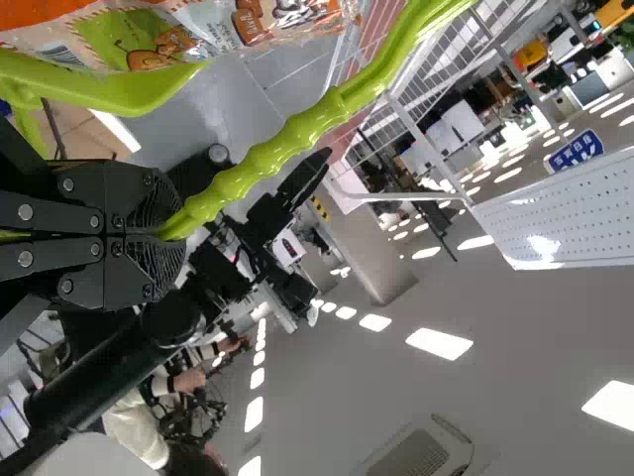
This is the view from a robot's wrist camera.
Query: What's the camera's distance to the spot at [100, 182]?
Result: 5.9 in
